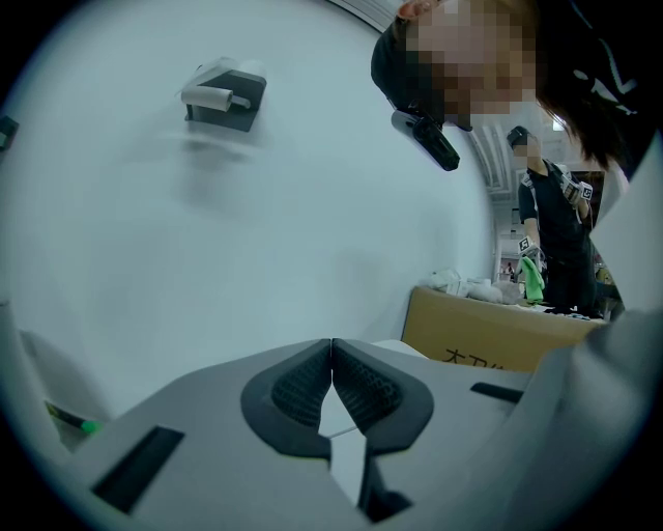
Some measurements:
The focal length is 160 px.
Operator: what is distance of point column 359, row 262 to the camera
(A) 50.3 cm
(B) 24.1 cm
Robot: A
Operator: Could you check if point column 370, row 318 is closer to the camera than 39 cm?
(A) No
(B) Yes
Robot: A
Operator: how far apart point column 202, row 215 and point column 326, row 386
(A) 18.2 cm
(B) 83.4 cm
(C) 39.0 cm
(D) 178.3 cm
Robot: C
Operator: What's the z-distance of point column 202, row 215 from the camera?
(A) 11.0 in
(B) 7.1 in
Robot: A
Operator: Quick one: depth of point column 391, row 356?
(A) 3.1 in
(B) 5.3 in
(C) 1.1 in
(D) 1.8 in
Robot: A
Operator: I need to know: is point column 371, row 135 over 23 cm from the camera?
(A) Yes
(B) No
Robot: A
